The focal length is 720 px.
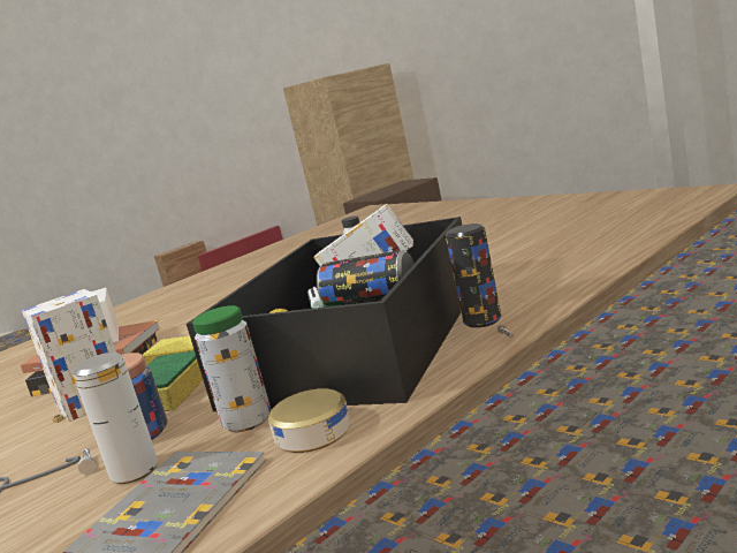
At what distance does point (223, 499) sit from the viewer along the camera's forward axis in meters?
0.68

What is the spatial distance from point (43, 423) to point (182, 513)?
1.443ft

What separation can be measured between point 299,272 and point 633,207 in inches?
27.15

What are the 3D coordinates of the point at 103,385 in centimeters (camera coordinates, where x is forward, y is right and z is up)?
(73.9, -27.3, -11.2)

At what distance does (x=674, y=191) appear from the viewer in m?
1.47

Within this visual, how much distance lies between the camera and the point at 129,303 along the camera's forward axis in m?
1.61

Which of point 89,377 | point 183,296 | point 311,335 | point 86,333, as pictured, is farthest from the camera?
point 183,296

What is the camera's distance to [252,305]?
1011 millimetres

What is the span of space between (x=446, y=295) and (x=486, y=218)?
0.67 meters

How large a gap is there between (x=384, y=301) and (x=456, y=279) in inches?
8.61

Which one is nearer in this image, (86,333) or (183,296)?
(86,333)

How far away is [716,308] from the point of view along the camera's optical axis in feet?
8.79

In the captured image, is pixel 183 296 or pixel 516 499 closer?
pixel 183 296

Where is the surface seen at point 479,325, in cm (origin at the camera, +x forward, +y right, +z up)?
(97.6, 14.9, -6.6)

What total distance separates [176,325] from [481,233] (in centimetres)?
65.7

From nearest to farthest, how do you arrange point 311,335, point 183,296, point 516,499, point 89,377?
point 89,377 < point 311,335 < point 183,296 < point 516,499

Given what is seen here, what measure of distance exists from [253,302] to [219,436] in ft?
0.77

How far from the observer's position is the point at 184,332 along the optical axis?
1285 millimetres

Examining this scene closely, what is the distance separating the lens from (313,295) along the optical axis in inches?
40.18

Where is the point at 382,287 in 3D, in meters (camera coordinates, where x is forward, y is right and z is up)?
(0.927, 0.018, -0.014)

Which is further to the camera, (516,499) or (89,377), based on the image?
(516,499)

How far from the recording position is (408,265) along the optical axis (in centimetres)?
94.6

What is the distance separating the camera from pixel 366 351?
2.639ft
